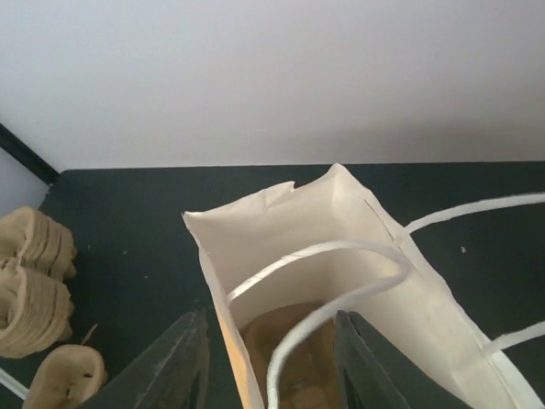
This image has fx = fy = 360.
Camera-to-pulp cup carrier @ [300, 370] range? Around 41.6 centimetres
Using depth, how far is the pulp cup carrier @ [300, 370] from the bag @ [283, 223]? Around 24.8 centimetres
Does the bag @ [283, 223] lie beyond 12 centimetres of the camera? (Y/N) Y
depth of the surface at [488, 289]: Around 42.3 centimetres
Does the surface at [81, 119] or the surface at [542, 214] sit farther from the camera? The surface at [81, 119]
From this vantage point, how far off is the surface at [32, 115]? Around 65.4 centimetres
